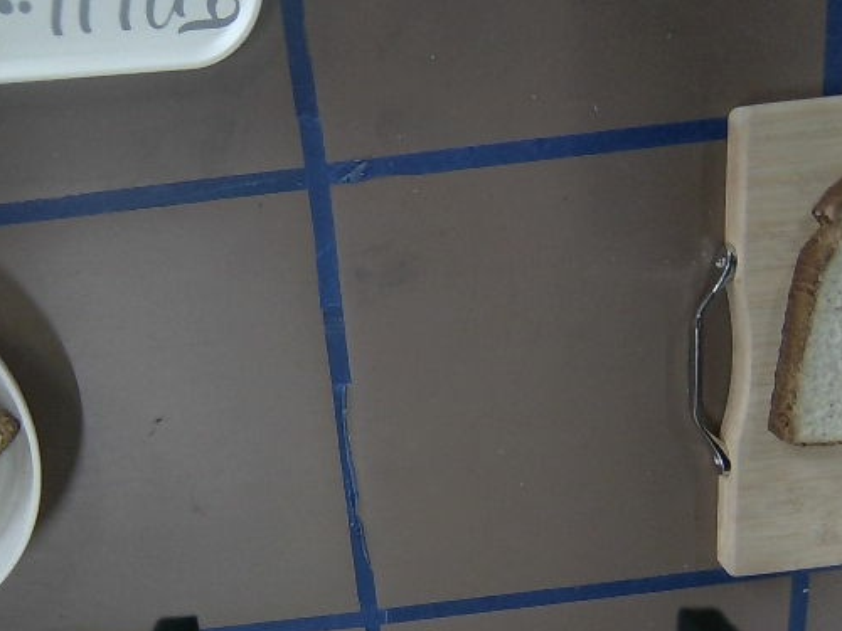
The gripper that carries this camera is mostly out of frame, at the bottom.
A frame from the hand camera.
For the TCP to aim directly at the bread @ <841, 391>, the required in-plane correction is 20.7 cm to the right and 1.4 cm up.
The fingertips would draw level with the bread @ <841, 391> after a forward move of 21.2 cm.
